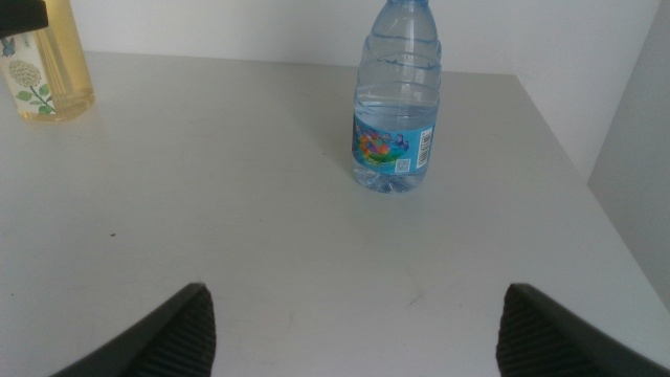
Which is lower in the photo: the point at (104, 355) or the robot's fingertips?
the point at (104, 355)
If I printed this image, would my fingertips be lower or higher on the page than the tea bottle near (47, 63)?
lower
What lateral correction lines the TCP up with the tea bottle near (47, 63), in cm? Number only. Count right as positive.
-27.0
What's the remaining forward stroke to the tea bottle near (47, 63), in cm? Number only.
34.5
